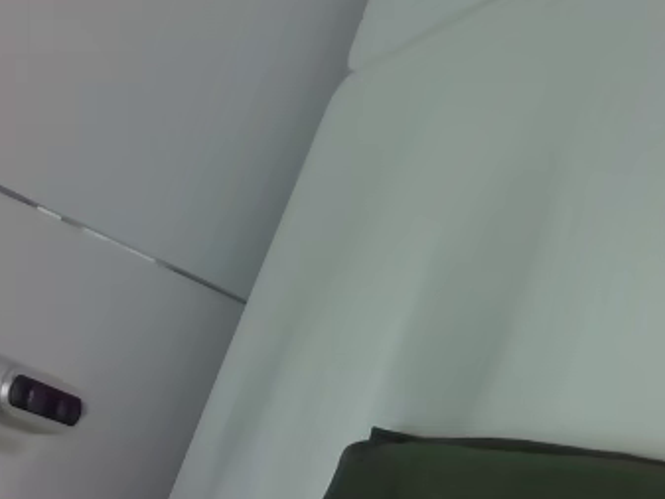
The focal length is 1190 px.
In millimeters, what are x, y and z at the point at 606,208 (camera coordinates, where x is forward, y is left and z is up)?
(562, -130, 20)

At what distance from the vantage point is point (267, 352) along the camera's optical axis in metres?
0.900

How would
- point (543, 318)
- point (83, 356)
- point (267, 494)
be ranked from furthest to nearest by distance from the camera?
point (83, 356) → point (267, 494) → point (543, 318)

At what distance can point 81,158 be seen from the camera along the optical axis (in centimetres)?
101.0

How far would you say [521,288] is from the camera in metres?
0.601

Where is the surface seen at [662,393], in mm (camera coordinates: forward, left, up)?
(466, -131, -57)

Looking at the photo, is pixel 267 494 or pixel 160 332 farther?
pixel 160 332

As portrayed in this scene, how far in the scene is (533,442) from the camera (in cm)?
51.0

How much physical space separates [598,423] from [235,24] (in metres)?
0.648

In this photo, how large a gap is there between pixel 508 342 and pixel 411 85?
1.069 ft

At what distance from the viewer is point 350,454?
2.098 feet

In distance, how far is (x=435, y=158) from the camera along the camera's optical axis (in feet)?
2.540

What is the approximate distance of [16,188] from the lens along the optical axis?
0.992 meters

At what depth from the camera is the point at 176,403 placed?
3.418ft

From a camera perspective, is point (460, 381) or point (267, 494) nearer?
point (460, 381)

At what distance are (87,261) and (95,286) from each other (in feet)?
0.074

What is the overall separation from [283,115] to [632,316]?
0.608m

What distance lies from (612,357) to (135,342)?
0.598 metres

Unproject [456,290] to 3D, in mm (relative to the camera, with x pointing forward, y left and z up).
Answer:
(663, -69, -23)

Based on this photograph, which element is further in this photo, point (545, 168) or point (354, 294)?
point (354, 294)

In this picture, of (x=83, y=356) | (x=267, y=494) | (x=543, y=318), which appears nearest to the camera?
(x=543, y=318)

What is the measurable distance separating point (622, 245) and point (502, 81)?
22.0 cm

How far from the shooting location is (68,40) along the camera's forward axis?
3.288 ft
